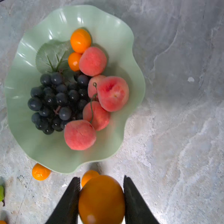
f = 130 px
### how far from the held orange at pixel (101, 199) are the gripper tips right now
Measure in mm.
Roughly 18 millimeters

